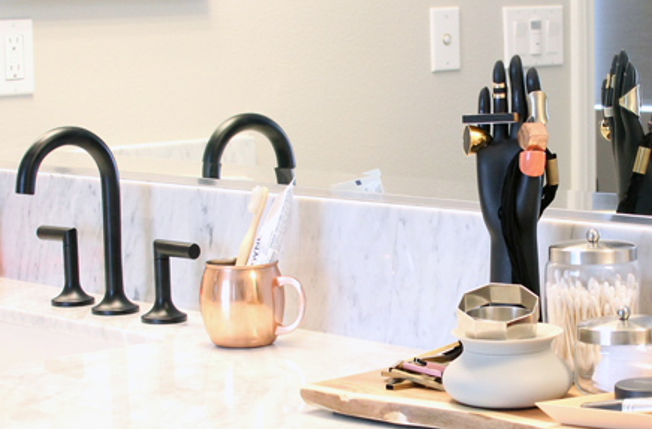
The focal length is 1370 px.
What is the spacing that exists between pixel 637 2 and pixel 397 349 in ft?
2.06

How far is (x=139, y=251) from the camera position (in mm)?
2155

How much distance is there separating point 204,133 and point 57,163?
0.41 metres

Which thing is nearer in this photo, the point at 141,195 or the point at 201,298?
the point at 201,298

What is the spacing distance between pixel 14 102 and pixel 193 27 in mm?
452

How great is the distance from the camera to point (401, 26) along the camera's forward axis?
71.6 inches

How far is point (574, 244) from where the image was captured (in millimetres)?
1472

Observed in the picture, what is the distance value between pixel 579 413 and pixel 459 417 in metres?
0.13

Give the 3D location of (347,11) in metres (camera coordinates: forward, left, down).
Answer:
(1.89, -0.03, -0.28)

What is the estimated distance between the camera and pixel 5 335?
2160mm

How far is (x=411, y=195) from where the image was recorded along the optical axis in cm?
177

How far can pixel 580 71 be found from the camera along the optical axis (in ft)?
4.70

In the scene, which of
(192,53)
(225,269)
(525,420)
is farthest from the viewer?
(192,53)

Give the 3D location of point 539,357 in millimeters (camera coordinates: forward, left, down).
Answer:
(1335, -210, 142)

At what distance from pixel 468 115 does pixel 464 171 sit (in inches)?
8.6

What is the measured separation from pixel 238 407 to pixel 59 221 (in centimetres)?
93

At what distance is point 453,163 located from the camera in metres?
1.73

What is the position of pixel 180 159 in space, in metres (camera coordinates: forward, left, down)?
(2.15, 0.22, -0.08)

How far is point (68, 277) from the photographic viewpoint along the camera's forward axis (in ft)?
6.98

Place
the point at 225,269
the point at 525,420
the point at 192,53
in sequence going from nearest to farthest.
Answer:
the point at 525,420 < the point at 225,269 < the point at 192,53

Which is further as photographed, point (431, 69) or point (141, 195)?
point (141, 195)

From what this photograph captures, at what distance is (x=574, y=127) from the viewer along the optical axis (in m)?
1.48

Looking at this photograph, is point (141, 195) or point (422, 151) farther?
point (141, 195)
